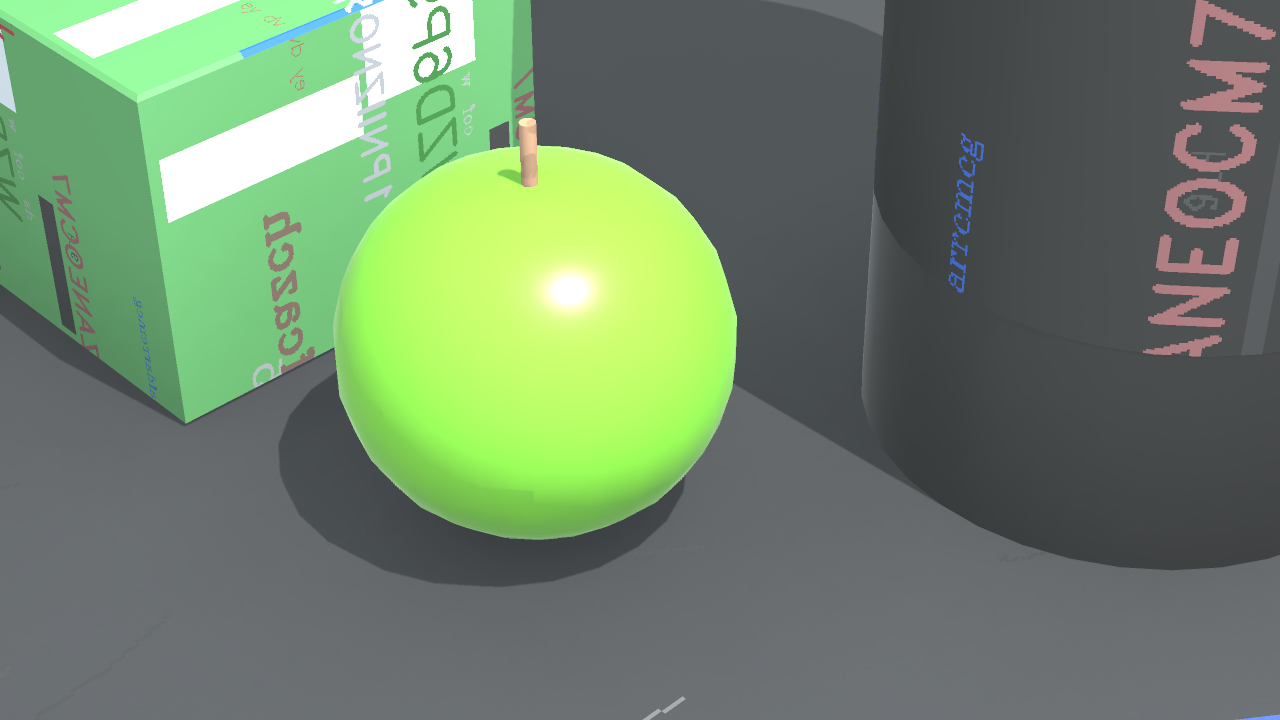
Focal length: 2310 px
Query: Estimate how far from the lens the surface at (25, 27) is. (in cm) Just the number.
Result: 36.3
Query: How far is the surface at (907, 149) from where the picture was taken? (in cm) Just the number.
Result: 34.1
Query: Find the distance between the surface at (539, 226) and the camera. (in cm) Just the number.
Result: 32.8
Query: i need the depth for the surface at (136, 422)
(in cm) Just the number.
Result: 38.2
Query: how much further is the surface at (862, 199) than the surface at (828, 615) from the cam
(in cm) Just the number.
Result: 9.4
